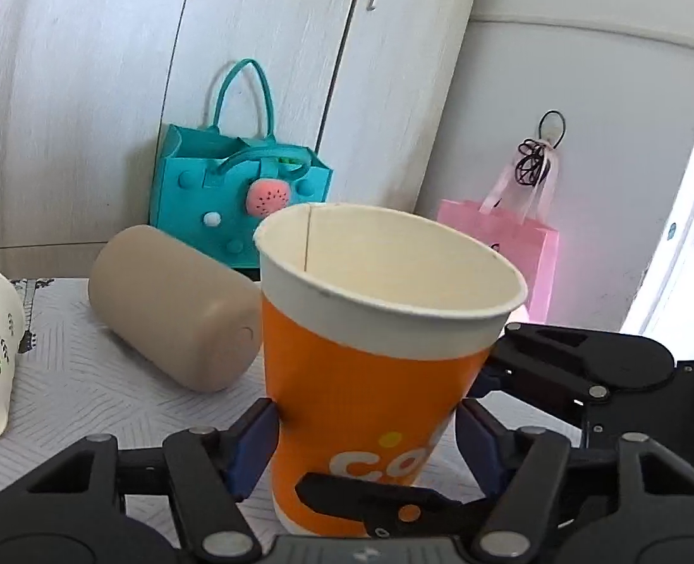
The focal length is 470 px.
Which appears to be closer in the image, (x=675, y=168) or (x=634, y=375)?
(x=634, y=375)

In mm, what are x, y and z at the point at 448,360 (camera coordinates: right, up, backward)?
(27, -21, -123)

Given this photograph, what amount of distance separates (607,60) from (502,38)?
31.8cm

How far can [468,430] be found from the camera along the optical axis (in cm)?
13.0

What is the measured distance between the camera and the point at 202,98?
816 millimetres

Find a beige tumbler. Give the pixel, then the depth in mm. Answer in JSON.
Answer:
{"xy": [173, 311], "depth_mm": 249}

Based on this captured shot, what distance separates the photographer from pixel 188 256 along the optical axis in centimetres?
27.8

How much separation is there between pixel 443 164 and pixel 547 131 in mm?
334

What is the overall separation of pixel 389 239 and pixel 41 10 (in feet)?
2.588

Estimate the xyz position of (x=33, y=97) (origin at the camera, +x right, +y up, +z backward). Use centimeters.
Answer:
(-53.9, 31.9, -63.2)

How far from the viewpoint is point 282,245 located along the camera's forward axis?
0.515 feet

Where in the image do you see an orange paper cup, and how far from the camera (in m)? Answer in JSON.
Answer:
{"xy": [358, 400], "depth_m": 0.127}

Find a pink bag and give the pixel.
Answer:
(509, 248)

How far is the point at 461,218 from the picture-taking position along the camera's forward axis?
1.025 m

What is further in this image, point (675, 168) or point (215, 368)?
point (675, 168)

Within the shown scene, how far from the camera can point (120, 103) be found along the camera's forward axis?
732mm

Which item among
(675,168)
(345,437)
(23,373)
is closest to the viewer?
(345,437)

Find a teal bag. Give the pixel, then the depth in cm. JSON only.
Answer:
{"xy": [237, 178], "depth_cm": 72.8}

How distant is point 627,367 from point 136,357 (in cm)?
27.8

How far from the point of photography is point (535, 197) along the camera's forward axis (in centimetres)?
91.8

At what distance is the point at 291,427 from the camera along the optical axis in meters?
0.144
